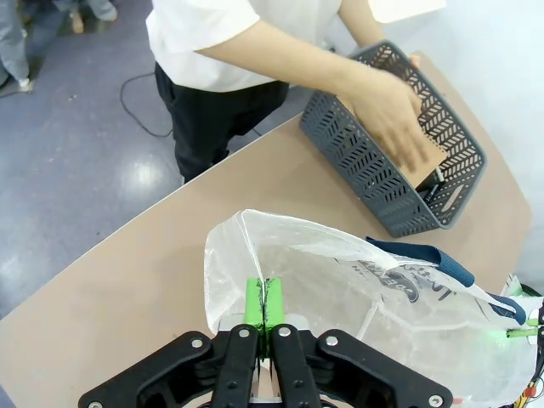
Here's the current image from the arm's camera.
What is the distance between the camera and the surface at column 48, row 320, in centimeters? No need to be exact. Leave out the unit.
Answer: 34
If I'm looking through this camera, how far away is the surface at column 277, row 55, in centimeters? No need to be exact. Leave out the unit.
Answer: 35
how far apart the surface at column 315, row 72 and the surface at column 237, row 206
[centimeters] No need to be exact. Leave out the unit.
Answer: 22
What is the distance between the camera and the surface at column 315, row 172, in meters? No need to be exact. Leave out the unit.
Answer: 0.50
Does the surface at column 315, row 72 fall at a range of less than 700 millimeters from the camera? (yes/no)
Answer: yes
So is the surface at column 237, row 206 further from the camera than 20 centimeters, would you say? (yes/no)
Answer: yes
